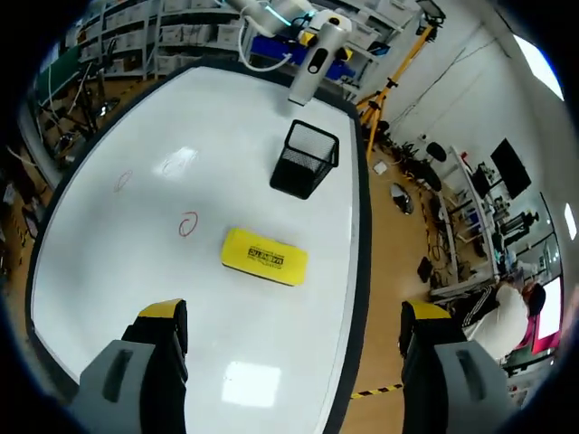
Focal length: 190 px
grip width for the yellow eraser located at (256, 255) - 49 mm
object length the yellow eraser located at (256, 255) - 110 mm
